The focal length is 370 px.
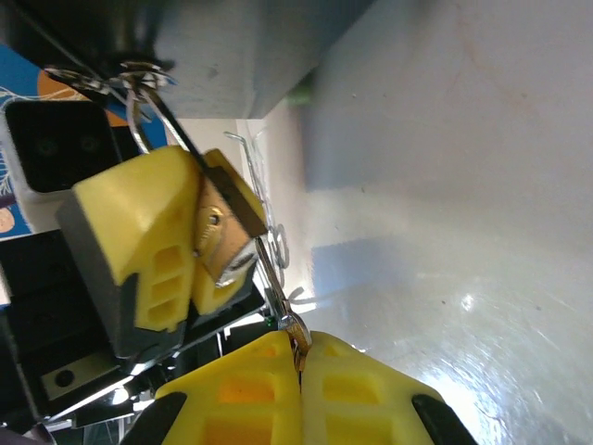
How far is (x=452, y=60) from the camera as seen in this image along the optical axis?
0.084 m

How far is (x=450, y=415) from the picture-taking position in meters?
0.058

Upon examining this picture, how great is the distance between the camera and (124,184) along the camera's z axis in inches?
4.21

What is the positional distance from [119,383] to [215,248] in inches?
3.18

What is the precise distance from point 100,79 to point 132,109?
0.013 metres

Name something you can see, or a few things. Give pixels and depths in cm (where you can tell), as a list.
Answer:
- bench (445, 279): 10.1 cm
- key (279, 288)
- padlock (220, 239): 10.6 cm

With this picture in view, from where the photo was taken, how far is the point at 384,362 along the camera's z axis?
154 mm

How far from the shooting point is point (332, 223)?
196 mm

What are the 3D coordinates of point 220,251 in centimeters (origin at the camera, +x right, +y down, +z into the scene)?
(-2.2, 0.9, 10.7)

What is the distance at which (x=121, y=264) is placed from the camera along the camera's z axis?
10.2 centimetres

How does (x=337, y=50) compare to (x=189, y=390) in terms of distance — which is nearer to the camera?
(x=189, y=390)

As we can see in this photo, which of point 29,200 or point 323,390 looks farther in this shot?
point 29,200

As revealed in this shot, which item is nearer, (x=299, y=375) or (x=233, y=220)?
(x=299, y=375)

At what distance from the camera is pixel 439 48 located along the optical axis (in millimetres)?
88

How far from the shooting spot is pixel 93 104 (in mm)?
177

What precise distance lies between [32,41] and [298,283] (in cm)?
25.8

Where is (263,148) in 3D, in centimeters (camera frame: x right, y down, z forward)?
(-3.3, -7.8, 38.6)
